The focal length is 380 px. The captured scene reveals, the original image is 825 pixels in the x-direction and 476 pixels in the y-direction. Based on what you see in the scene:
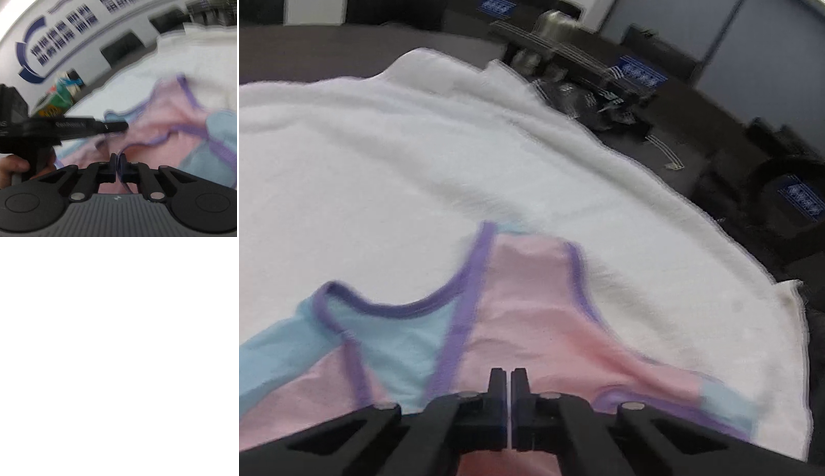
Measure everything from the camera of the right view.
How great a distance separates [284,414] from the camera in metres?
0.116

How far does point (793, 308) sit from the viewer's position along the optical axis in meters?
0.428

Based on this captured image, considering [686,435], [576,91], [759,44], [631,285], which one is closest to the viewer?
[686,435]

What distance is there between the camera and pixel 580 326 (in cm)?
21.1

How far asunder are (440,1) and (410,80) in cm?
131.7

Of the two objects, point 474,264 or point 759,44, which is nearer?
point 474,264

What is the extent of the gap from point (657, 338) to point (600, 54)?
229.7 cm

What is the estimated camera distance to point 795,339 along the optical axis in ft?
1.290

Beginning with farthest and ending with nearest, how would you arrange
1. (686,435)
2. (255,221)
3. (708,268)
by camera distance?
(708,268) > (255,221) > (686,435)

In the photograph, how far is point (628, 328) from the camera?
0.876 ft

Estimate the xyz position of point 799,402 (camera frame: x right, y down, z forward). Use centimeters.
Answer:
(28.6, 15.8, 30.1)

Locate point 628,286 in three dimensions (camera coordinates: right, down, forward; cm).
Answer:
(7.8, 3.8, 30.1)

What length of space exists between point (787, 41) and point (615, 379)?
4386 millimetres

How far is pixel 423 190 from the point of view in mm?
295

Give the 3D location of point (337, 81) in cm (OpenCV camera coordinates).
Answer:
(-22.7, -19.6, 39.2)

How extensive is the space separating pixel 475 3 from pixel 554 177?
2.709 m

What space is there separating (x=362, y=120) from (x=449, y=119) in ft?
0.367

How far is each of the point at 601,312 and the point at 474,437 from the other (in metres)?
0.192

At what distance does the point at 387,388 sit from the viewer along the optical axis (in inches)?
5.87

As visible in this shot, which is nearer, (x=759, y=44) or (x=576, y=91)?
(x=576, y=91)

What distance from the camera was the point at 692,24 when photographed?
3377mm

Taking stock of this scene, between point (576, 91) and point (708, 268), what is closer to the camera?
point (708, 268)

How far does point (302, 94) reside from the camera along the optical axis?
1.111 feet
